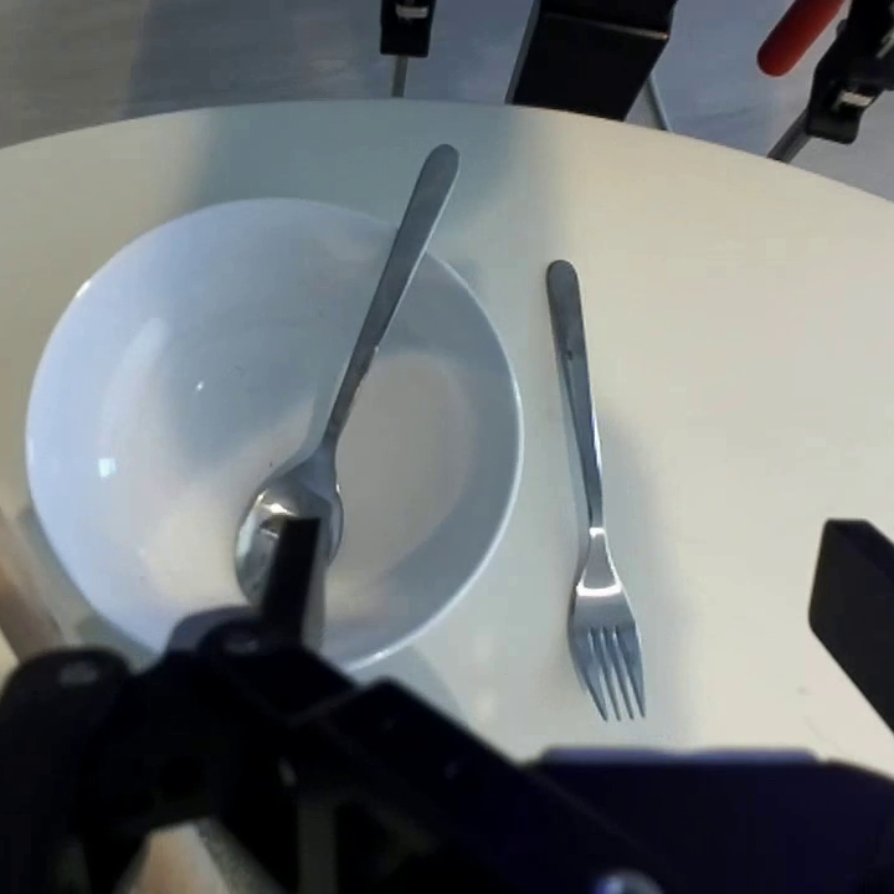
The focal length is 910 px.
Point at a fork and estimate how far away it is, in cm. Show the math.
Location: (576, 373)
Opposite edges: (560, 260), (614, 720)
Span in the image = √((614 - 560)² + (720 - 260)²) = 463 px
Actual span ≈ 19.4 cm
Distance = focal length × actual span / span in the image = 910 × 19.4 / 463 = 38.1 cm
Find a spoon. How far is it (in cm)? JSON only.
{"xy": [381, 311], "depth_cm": 34.2}
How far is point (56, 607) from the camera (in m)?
0.363
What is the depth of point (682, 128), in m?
1.215
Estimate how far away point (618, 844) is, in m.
0.074
